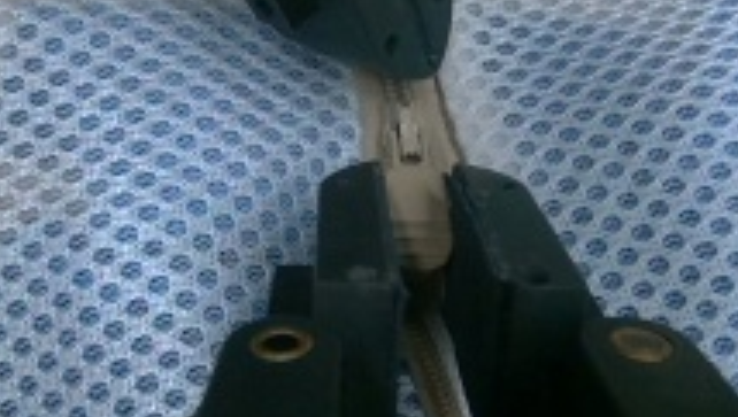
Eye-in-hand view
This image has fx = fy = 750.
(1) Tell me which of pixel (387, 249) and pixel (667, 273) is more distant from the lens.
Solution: pixel (667, 273)
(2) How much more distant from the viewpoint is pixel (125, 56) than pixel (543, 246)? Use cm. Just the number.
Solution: 3.7
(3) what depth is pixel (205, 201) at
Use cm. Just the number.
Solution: 11.0
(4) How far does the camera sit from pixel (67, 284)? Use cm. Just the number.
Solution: 10.9
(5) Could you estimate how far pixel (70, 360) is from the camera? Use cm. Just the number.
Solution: 10.4
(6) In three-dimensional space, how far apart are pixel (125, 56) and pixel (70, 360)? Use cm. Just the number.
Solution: 4.6
